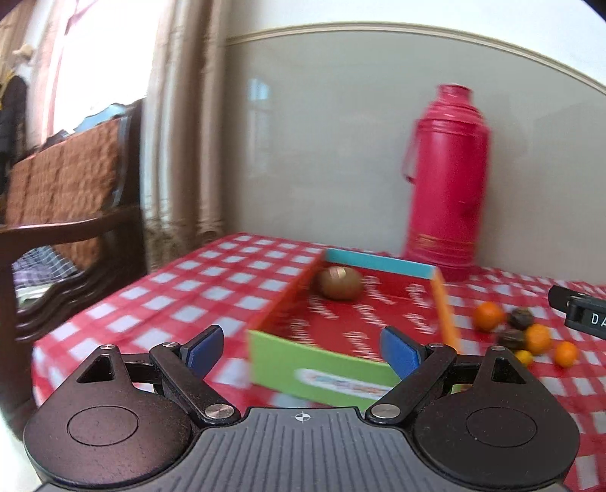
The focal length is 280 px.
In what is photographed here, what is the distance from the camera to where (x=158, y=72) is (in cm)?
52.3

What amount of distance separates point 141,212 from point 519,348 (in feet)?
2.82

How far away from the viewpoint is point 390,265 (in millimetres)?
402

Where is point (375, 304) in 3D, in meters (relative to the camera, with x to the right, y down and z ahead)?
(0.100, 0.060, 0.383)

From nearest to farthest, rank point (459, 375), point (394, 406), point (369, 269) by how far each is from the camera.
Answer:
point (394, 406), point (459, 375), point (369, 269)

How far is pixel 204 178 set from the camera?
65.6 centimetres

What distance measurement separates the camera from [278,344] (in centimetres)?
20.3

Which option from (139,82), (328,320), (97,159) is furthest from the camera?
(139,82)

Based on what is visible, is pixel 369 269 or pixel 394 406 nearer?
pixel 394 406

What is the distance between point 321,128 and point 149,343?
0.57m

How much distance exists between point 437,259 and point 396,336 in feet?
1.29

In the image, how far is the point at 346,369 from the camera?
0.627 feet

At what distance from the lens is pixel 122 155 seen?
0.65m

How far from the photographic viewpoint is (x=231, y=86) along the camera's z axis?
0.64m

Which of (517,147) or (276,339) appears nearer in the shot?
(276,339)

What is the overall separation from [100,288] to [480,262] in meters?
0.96

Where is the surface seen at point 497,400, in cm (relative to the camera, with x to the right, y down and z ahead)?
(5.2, 3.7, 5.6)

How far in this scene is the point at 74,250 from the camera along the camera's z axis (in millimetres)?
699

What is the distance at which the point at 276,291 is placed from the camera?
411 millimetres

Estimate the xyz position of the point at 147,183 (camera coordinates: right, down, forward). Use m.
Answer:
(-0.388, -0.195, 0.611)

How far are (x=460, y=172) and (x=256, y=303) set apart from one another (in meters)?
0.38

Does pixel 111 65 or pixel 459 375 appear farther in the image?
pixel 111 65

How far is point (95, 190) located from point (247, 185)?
478 millimetres
